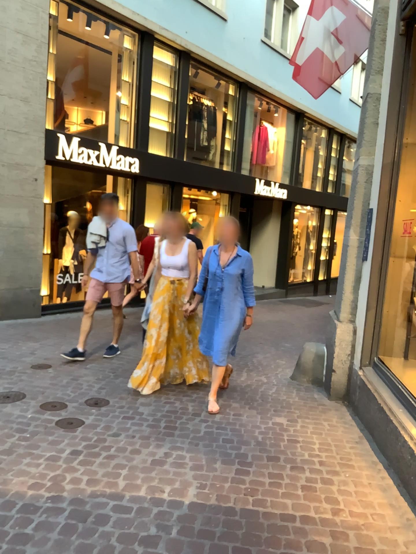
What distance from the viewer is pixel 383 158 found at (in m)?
3.76

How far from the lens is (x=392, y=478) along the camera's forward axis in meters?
2.81

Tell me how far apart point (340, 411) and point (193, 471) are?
1.71 metres

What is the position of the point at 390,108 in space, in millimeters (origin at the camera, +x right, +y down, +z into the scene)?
(1443, -1285, 3670)

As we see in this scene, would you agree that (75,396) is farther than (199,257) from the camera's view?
No

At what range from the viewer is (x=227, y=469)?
2.73 m

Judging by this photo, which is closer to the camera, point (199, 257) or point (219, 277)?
point (219, 277)

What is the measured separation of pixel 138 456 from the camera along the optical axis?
9.28 ft

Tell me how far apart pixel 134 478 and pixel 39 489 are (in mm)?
496

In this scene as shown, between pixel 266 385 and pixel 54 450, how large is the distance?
2186 mm

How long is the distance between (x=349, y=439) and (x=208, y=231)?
204 centimetres

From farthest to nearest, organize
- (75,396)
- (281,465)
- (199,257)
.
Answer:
(199,257) > (75,396) > (281,465)

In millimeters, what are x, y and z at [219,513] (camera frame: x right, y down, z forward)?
(57, 1186, 2277)

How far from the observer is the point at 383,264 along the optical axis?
12.6 feet

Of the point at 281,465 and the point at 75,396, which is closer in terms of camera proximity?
the point at 281,465

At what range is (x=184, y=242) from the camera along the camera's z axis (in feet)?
13.7

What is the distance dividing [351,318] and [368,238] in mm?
735

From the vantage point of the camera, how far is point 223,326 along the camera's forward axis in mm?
3922

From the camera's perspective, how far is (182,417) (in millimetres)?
3512

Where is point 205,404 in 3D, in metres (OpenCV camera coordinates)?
(-0.01, 1.09, 3.77)

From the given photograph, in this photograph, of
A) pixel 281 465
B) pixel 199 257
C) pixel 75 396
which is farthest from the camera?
pixel 199 257

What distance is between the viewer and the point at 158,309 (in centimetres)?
418

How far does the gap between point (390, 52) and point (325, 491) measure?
3231 mm
